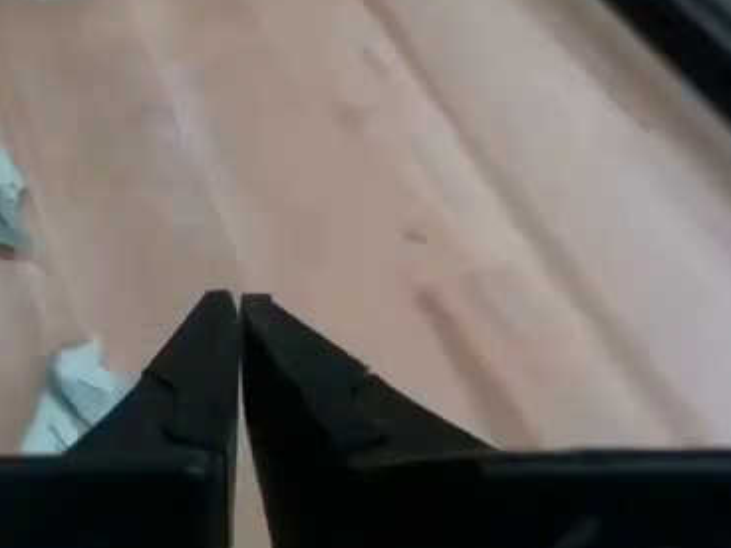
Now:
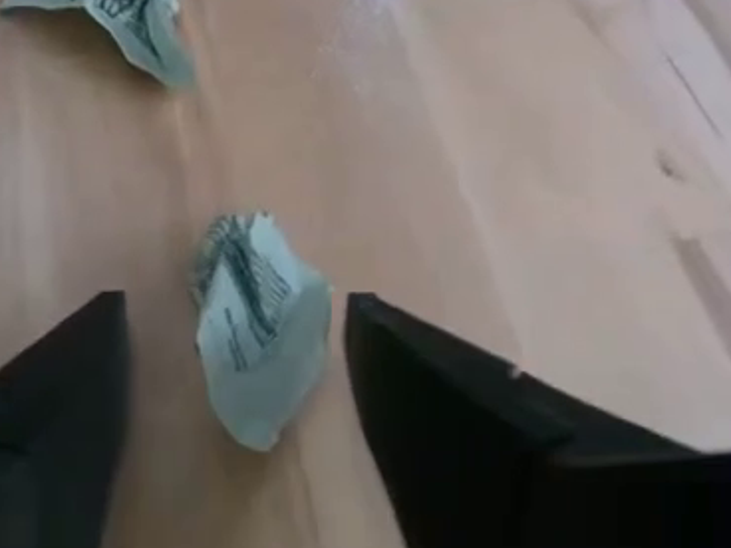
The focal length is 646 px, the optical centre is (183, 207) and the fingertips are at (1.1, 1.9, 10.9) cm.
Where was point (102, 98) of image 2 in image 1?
out of view
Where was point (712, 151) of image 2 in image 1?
[447, 213]
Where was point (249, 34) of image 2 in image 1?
[80, 192]
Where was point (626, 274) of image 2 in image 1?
[380, 327]
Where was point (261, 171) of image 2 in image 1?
[98, 302]
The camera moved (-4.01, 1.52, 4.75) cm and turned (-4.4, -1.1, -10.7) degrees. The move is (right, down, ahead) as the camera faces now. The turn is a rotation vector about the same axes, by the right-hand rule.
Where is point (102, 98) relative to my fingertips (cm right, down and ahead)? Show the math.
Match in image 1: out of view, so can't triangulate
Depth ≈ 13.8 cm
Right of the camera = (x - centre x) × depth / focal length = (102 - 183) × 13.8 / 646 = -1.7 cm
Down from the camera = (y - centre y) × depth / focal length = (98 - 207) × 13.8 / 646 = -2.3 cm
Offset = (right, down, depth) - fingertips = (-1.7, -2.3, 13.8) - (1.1, 1.9, 10.9) = (-2.8, -4.2, 2.9) cm
Between the fingers? no
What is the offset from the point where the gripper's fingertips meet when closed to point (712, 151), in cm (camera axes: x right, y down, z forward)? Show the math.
Match in image 1: (447, 213)
Lens distortion: small
Corrected for the turn = (447, 213) rotated by (4.4, 1.1, 10.7) degrees = (460, 214)
Shift in x = 460 - 712 = -252 px
Pixels from centre = 460 - 183 = 277 px
Depth = (focal length × move right - pixels from centre × move ahead) / shift = (646 × (-4.01) - 277 × 4.75) / (-252) = (-2590.46 - 1315.75) / (-252) = -3906.21 / (-252) = 15.5 cm
Right of the camera ≈ 12.9 cm
Down from the camera ≈ -1.4 cm
Offset = (right, down, depth) - fingertips = (12.9, -1.4, 15.5) - (1.1, 1.9, 10.9) = (11.8, -3.3, 4.6) cm
Between the fingers? no
